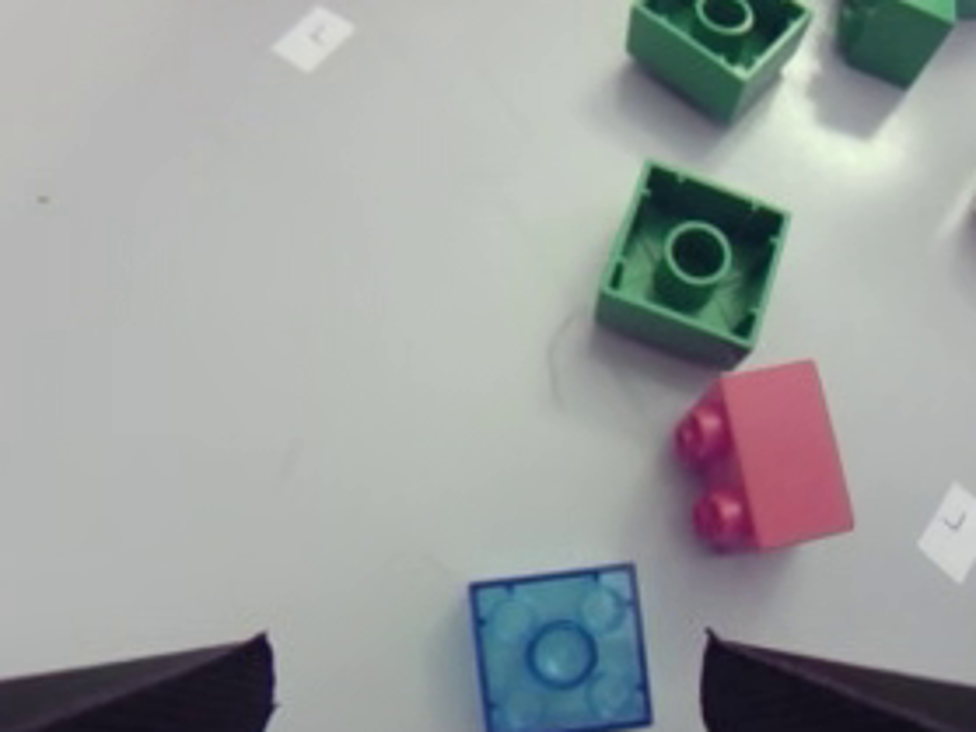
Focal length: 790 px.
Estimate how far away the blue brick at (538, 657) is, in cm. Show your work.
True span ~ 3.1 cm
Opposite edges: (476, 665), (643, 645)
Span in the image = sqrt((643 - 476)**2 + (665 - 645)**2) = 168 px
Depth = focal length * true span / span in the image = 790 * 3.1 / 168 = 14.6 cm
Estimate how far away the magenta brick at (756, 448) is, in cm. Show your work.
True span ~ 3.1 cm
Opposite edges: (738, 371), (779, 545)
Span in the image = sqrt((779 - 738)**2 + (545 - 371)**2) = 179 px
Depth = focal length * true span / span in the image = 790 * 3.1 / 179 = 13.7 cm
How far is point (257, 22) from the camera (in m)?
0.19
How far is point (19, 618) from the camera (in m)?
0.17
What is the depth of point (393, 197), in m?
0.18
